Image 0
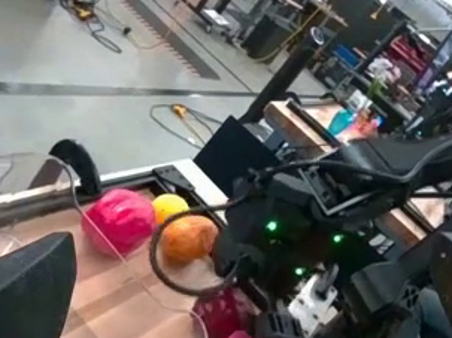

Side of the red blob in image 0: left.
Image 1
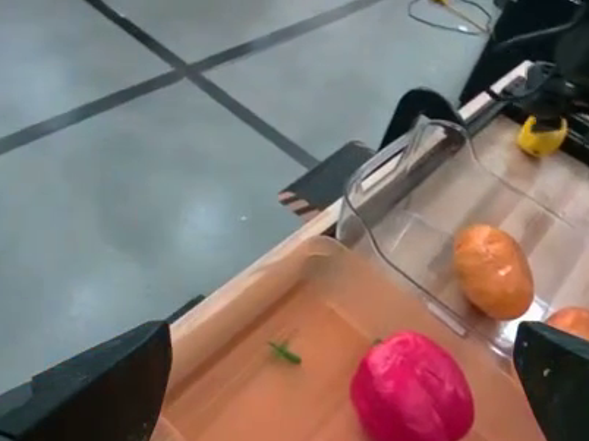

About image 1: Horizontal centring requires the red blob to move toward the left.
